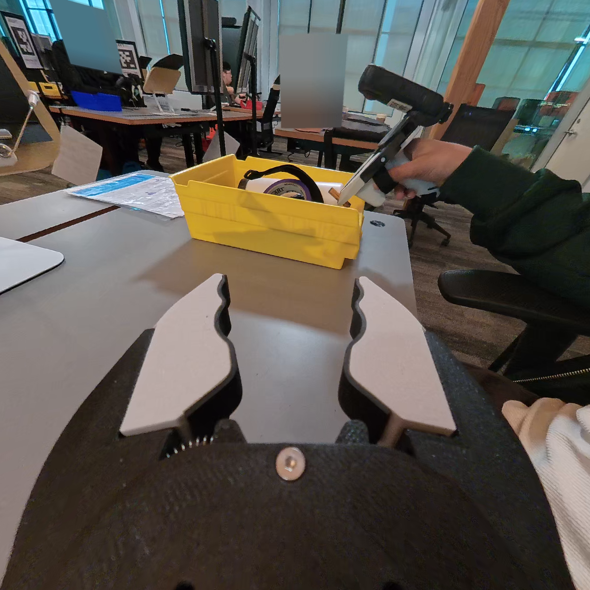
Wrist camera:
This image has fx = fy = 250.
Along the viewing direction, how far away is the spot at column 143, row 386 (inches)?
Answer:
2.7 inches.
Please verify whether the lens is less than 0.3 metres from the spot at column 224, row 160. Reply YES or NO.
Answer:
NO.
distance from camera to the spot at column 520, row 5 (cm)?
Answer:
374.9 centimetres.
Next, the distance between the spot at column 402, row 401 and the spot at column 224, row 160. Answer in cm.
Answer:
54.6 centimetres.
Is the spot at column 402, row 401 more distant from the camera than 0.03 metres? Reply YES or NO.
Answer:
YES.
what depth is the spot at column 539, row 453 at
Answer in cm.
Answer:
21.7 centimetres.
